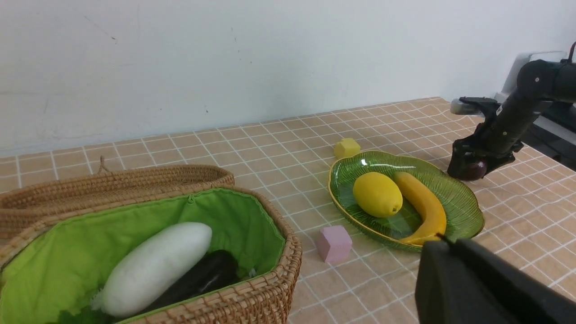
how far away is the white radish from the camera in this shot
(Unit: centimetres) No need to be exact.
Looking through the camera, the white radish is about 42cm away.
Please check if the lemon at (376, 192)'s width goes beyond 20cm.
nope
